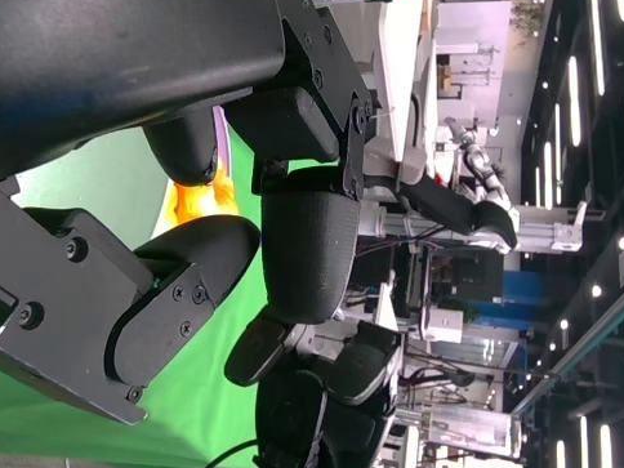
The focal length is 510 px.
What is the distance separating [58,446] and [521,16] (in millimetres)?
6400

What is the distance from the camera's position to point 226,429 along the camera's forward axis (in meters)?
0.632

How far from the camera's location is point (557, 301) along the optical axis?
6379 millimetres

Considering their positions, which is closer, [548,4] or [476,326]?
[548,4]

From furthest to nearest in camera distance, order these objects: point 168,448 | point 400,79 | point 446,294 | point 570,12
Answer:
point 570,12 → point 446,294 → point 400,79 → point 168,448

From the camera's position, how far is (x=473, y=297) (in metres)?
3.574

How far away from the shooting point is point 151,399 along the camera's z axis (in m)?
0.466

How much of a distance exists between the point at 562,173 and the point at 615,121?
2.535ft

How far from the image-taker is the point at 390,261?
348.9 cm

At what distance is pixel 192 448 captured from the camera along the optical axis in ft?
1.844

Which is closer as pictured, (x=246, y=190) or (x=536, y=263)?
(x=246, y=190)

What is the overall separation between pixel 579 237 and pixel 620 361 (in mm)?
3994

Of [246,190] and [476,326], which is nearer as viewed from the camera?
[246,190]

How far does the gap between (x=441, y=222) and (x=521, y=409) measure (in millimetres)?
4818

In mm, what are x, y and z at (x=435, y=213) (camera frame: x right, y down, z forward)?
(557, -95, 2308)

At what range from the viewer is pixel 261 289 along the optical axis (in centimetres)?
69.4

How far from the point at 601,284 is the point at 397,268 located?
362.0 centimetres

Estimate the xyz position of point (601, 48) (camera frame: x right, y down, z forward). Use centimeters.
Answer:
(311.1, -199.5, 537.0)

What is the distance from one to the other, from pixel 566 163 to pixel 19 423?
6.441 metres

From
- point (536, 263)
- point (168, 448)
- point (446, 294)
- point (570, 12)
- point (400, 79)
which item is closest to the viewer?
point (168, 448)

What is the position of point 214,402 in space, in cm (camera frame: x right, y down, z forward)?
(-11.4, 19.6, 59.2)

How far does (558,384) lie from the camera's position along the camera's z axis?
6.139m

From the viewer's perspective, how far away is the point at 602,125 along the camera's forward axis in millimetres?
5613
